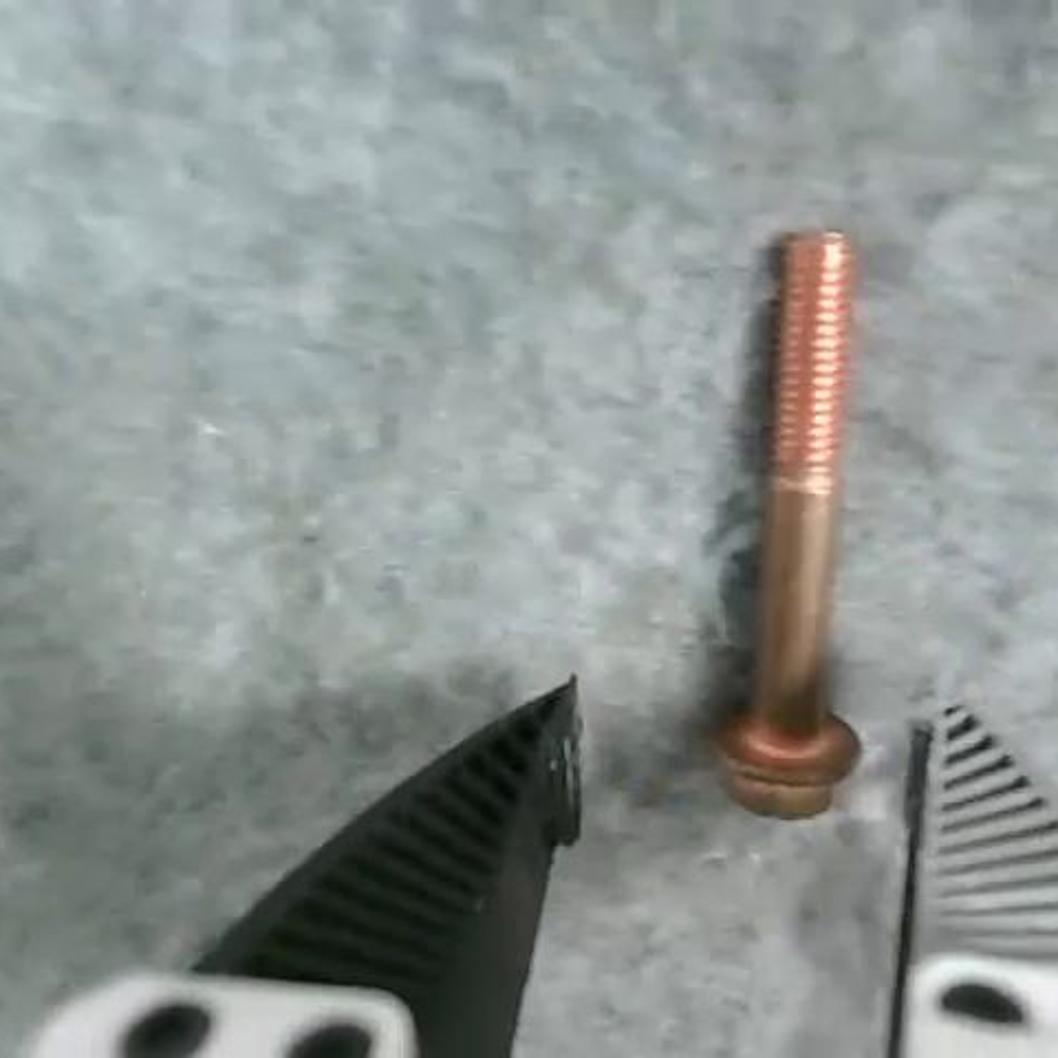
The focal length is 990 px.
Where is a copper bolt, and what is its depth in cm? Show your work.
Pixel: (799, 508)
Edges: (790, 234), (790, 816)
Size in the image = 816 - 234 = 582 px
Real size: about 7.6 cm
Distance = focal length * real size / size in the image = 990 * 7.6 / 582 = 12.9 cm
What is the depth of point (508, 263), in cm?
12.1
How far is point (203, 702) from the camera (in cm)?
15.1
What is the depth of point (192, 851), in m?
0.163
